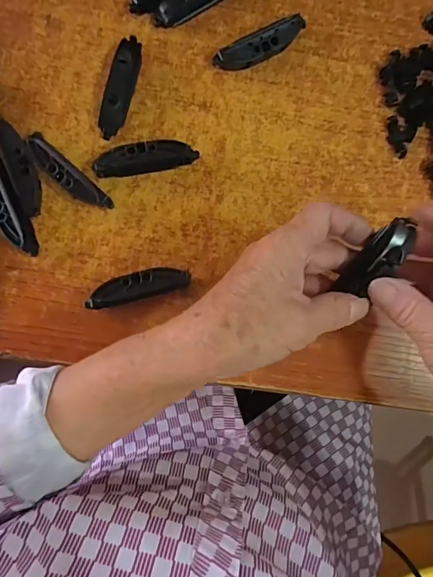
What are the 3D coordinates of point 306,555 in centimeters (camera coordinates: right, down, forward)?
(6.1, 18.0, 27.6)

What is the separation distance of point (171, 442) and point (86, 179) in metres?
0.231

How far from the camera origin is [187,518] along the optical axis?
25.4 cm

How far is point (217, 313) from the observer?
21.4cm

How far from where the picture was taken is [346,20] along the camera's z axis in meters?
0.352

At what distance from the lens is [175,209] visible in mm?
337

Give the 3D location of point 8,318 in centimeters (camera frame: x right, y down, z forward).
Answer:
(-16.4, 2.3, 32.4)

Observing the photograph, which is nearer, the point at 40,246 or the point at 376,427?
the point at 40,246

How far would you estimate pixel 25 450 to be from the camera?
0.215m

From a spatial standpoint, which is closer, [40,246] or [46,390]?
[46,390]

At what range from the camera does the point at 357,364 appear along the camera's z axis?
0.341 m

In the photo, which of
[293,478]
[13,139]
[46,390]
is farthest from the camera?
[293,478]

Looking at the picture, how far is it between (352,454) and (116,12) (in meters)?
0.458

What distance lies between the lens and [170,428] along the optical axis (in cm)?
37.6

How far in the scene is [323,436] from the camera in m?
0.411

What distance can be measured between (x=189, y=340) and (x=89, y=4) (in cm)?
30.4

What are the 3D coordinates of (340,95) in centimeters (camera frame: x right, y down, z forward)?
(10.5, -16.4, 34.9)

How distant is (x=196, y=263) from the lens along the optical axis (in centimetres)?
33.6

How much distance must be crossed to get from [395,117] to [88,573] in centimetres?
39.0

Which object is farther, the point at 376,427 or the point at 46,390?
the point at 376,427

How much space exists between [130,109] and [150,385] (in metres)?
0.235

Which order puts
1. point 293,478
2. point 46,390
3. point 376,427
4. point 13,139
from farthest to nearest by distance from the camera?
point 376,427, point 293,478, point 13,139, point 46,390

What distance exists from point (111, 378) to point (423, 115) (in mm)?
328
